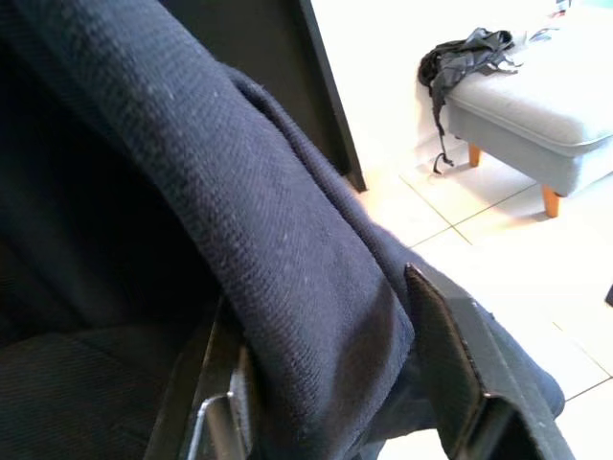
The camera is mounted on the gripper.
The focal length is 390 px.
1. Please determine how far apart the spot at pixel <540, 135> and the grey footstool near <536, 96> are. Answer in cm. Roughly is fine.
approximately 10 cm
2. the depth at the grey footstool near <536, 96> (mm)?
approximately 906 mm
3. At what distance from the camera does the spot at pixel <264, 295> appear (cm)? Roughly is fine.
approximately 7 cm
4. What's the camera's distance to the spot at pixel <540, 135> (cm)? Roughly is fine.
approximately 89 cm
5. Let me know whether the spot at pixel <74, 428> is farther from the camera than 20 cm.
nope
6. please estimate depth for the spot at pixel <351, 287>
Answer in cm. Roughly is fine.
approximately 10 cm
